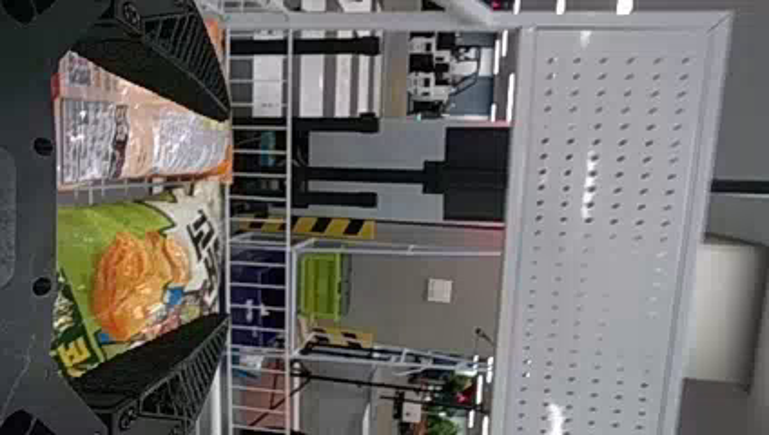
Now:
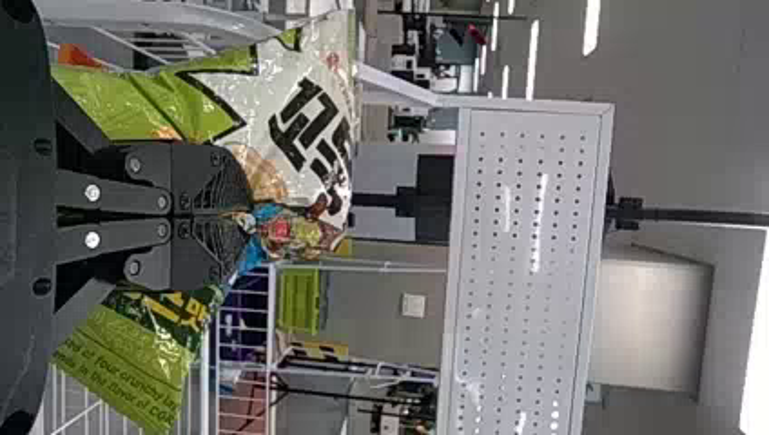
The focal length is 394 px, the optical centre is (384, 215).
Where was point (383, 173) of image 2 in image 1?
[407, 149]
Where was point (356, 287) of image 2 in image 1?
[379, 271]
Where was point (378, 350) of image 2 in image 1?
[400, 336]
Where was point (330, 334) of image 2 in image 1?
[353, 320]
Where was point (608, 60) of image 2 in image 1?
hidden
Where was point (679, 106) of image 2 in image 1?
[730, 72]
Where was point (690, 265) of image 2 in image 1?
[742, 246]
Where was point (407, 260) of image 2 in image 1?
[433, 243]
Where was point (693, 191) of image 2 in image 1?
[746, 165]
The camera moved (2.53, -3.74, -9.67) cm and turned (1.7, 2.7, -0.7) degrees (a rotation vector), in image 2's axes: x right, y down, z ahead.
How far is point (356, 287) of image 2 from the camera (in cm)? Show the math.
Match in image 1: (379, 271)
Lens distortion: small
Corrected for the turn = (379, 271) rotated by (-1.7, -2.7, 0.7) degrees = (360, 283)
Shift in x = 360 - 356 = 4 px, too small to triangulate
Depth by eye ~ 228.2 cm
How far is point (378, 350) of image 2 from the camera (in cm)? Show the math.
Match in image 1: (400, 336)
Lens distortion: small
Corrected for the turn = (400, 336) rotated by (-1.7, -2.7, 0.7) degrees = (380, 349)
Shift in x = 380 - 378 = 2 px, too small to triangulate
Depth by eye ~ 226.3 cm
